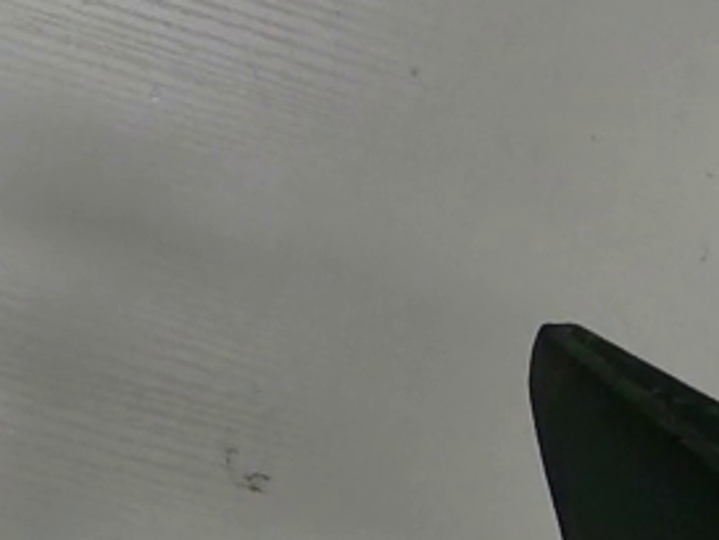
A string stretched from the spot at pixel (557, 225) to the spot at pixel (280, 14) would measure 105mm.
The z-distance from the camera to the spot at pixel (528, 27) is 305mm.
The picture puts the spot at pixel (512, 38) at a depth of 304mm.
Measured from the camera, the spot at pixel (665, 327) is 334mm away.
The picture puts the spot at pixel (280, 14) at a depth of 285mm.
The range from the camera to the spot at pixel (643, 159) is 322mm.
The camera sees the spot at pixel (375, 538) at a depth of 322mm.
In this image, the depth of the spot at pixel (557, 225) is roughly 318mm.
